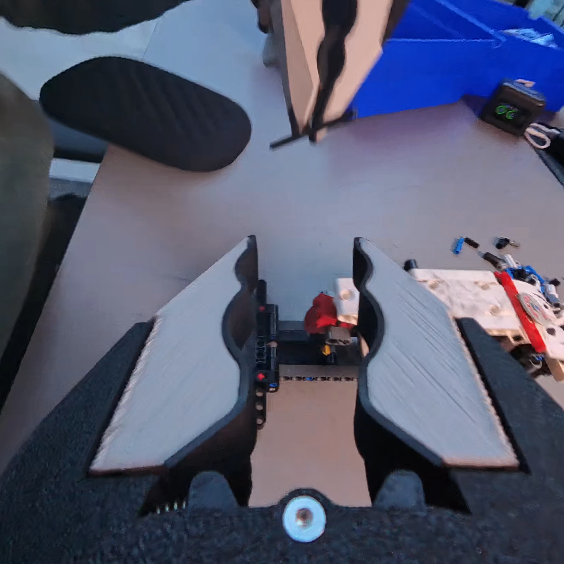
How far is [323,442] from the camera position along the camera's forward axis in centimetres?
22.4

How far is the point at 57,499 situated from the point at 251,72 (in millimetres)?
529

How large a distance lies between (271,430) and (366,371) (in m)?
0.160

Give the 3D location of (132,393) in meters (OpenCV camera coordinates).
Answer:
(-0.029, 0.022, 0.077)

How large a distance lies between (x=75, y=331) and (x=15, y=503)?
191mm

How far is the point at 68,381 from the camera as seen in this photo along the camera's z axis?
0.215 meters

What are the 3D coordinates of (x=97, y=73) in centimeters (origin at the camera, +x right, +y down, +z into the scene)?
(-17.4, -20.1, 37.1)

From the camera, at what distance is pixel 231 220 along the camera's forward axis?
31.8 centimetres

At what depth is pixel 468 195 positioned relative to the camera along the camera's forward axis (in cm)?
43.2

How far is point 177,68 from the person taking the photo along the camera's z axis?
1.477 feet

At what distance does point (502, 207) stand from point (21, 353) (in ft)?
1.594

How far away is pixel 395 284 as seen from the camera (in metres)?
0.105

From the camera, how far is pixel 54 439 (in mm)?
69

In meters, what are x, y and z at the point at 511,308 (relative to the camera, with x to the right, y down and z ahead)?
(0.132, 0.015, 0.204)

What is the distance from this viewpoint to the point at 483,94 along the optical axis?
0.642 metres

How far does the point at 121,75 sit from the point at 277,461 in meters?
0.380

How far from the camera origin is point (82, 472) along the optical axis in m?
0.064
